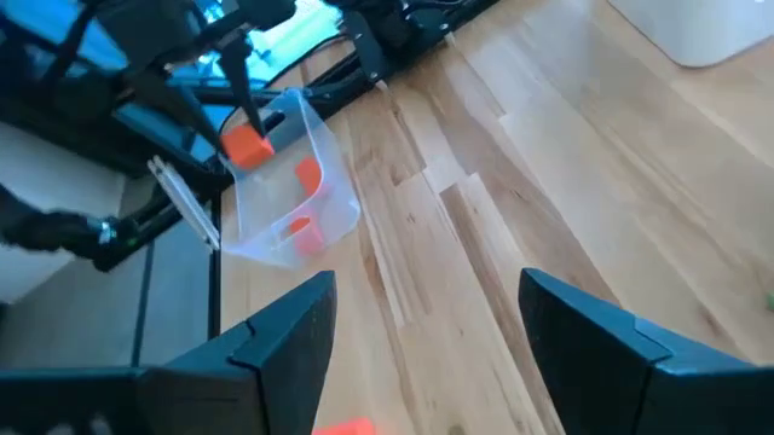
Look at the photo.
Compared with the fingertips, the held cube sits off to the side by 0.14 m left.
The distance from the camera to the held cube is 0.34 m.
